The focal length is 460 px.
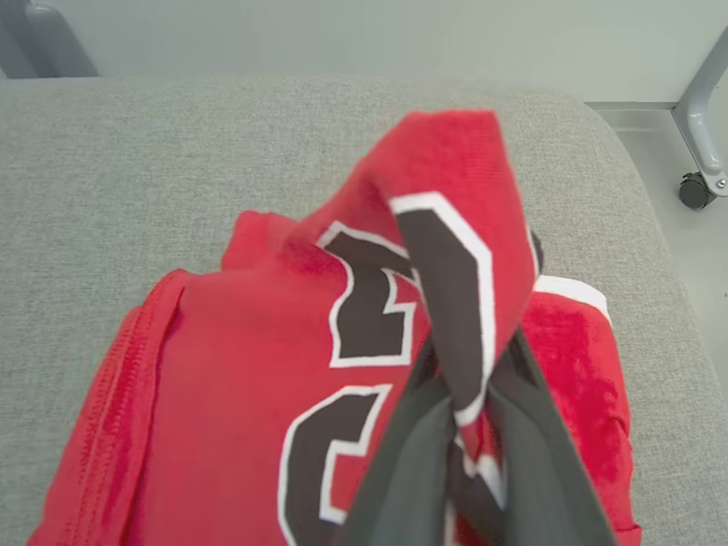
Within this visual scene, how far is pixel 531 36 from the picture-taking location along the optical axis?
0.64 m

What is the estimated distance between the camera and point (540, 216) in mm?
287

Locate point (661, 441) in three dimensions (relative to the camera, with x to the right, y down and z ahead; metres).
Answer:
(0.150, 0.087, 0.208)

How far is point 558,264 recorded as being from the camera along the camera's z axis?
0.27 metres

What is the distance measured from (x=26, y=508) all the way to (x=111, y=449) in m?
0.07

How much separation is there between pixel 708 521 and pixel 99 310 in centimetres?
31.6

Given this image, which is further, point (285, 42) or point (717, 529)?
point (285, 42)

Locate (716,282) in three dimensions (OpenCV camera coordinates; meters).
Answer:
(0.561, 0.015, 0.644)

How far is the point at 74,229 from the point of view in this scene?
28.3 centimetres

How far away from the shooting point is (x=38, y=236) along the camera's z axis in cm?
28.2

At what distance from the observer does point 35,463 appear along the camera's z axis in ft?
0.73

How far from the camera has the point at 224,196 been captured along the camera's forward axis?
11.56 inches

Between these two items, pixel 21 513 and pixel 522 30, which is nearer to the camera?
pixel 21 513

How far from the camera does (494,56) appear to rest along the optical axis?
0.66m

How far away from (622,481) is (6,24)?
82.2 cm

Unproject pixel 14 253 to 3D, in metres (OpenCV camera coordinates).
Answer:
(-0.181, -0.010, 0.276)

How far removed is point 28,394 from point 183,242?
98mm

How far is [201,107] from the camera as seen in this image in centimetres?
34.4

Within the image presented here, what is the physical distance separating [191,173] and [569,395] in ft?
0.83

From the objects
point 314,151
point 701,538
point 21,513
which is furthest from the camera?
point 314,151

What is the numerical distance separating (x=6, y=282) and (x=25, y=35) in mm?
550

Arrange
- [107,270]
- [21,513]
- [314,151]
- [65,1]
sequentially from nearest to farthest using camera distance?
[21,513] < [107,270] < [314,151] < [65,1]

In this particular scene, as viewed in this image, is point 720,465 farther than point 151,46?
No
